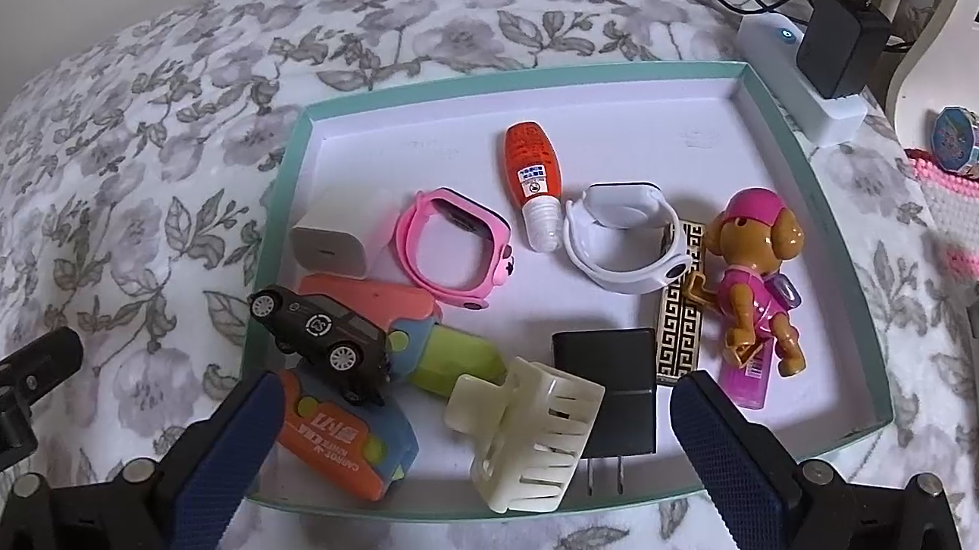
To reach the orange glue bottle, does the black toy car need to go left or right, judging by the image?
Right.

Is the orange glue bottle slimmer than 1.1 cm? Return a boolean.
False

To get to the black toy car, what vertical direction in the photo does the orange glue bottle need to move in?
Down.

The pink smartwatch stays where it is. Does the black toy car need to move up or down in the image to get there?
Up.

